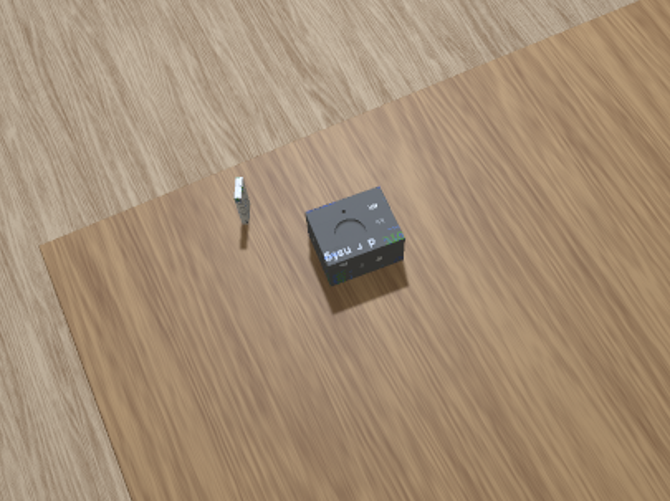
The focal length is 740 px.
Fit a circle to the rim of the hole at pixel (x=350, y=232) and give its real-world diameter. ~41 millimeters
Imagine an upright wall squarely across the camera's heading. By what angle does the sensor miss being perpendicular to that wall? ~27 degrees
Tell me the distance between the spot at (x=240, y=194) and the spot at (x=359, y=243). ~172 millimeters
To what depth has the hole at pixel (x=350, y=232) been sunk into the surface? ~4 millimeters
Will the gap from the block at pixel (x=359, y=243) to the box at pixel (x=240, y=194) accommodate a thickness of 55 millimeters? yep
